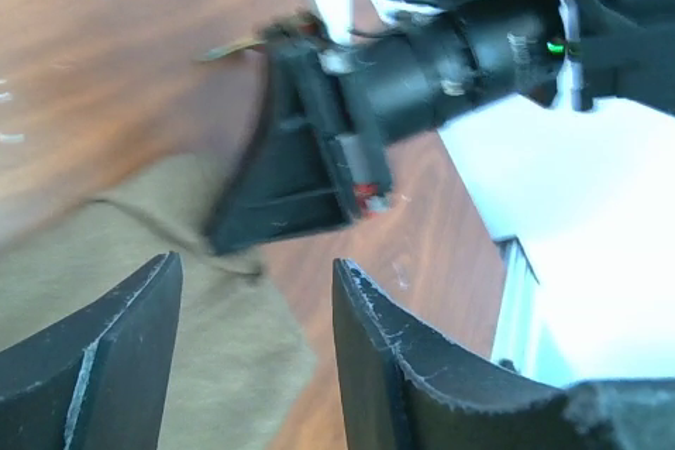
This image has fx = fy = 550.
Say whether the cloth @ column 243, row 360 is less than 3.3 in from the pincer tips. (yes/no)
no
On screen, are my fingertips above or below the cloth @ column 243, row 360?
above
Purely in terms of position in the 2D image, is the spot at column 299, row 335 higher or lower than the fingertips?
lower
